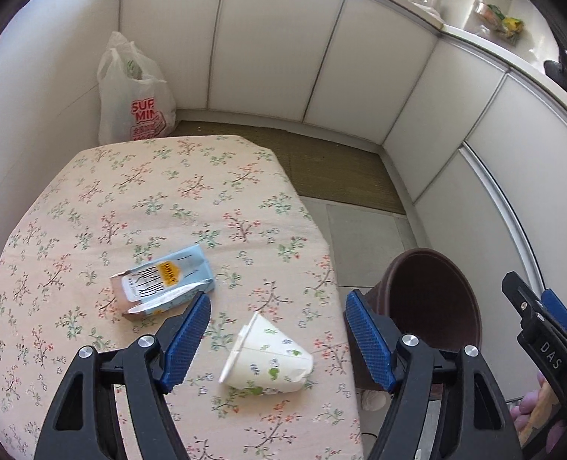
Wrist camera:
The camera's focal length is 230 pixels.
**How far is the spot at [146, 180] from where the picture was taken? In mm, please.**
Around 340 mm.

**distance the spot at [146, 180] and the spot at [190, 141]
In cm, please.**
Around 13.1 cm.

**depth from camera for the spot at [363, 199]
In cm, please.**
Around 84.9 cm.

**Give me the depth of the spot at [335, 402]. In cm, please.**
Around 21.5 cm.

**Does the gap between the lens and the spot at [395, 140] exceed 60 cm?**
Yep.

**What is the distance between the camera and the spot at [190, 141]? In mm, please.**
Around 419 mm.

